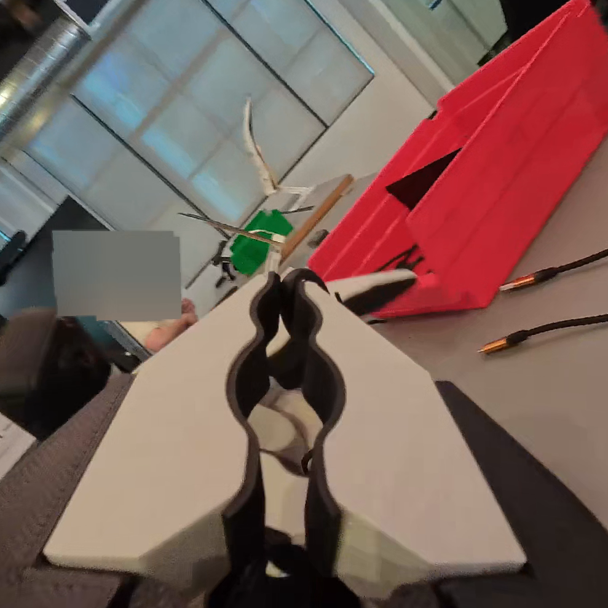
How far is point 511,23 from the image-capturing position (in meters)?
1.062

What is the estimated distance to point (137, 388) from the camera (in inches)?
3.52

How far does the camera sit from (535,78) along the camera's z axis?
0.424 m

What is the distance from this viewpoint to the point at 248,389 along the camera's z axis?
0.102m

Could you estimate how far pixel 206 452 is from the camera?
77 millimetres

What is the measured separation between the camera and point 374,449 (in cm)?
7.9

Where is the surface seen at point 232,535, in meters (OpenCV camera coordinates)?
(-0.010, 0.033, 0.068)

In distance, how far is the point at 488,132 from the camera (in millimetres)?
402

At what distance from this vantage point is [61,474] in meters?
0.072

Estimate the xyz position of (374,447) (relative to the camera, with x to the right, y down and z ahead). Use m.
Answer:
(0.011, 0.024, 0.080)

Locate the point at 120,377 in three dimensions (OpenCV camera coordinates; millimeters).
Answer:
(-35, 15, 92)

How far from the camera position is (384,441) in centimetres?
8.1
